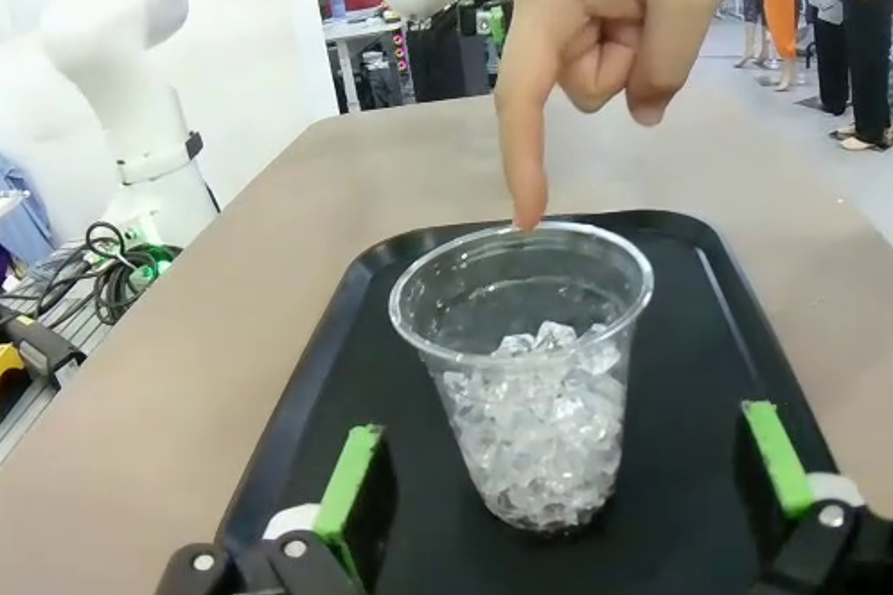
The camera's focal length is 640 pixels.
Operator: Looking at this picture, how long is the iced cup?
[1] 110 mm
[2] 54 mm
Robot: 1
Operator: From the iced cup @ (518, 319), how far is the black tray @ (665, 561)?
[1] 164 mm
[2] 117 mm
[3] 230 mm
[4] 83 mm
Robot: 2
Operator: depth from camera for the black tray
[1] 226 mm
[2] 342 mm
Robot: 1
